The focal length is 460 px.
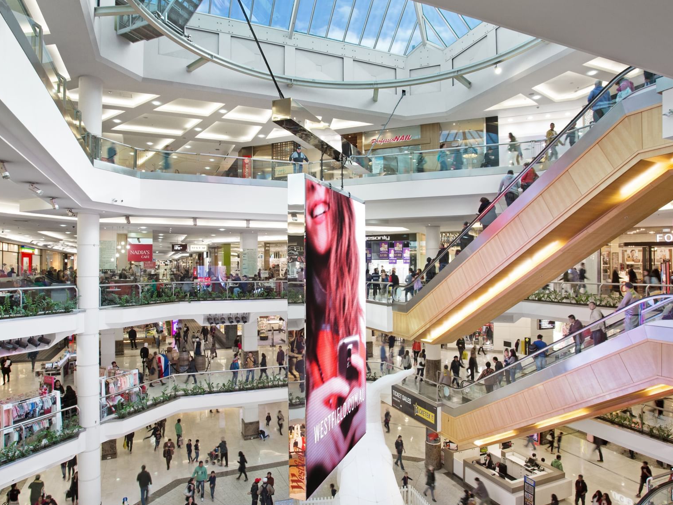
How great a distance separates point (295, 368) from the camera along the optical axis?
4.52 m

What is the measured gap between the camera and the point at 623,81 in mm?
7304

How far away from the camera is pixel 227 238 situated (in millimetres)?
24746

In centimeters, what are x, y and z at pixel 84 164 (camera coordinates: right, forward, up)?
(-516, 942, 180)

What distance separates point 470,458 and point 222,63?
46.7ft

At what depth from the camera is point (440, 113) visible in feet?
59.0

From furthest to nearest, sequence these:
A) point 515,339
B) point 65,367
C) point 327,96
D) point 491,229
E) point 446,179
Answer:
point 515,339 > point 65,367 > point 327,96 > point 446,179 > point 491,229

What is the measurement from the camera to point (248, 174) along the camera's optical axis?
14.4 meters

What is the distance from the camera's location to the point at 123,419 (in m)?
12.4

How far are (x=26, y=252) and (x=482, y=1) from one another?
106 ft

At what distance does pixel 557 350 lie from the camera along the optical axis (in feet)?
32.2

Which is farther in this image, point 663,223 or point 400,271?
point 400,271

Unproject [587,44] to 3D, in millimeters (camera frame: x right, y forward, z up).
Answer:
(1614, 2994, 1338)

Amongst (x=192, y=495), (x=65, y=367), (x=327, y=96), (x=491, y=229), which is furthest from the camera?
(x=65, y=367)

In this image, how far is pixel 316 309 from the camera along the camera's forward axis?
16.1 feet

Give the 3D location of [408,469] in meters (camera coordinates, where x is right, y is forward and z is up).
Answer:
(2.39, 15.14, -7.16)

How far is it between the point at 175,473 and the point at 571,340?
12506 mm

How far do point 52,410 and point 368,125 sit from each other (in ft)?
54.4

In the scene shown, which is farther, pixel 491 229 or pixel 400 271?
pixel 400 271

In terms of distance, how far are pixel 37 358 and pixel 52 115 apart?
2395 centimetres

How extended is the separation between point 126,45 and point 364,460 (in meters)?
12.0

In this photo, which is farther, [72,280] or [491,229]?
[72,280]

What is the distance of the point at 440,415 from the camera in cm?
1326
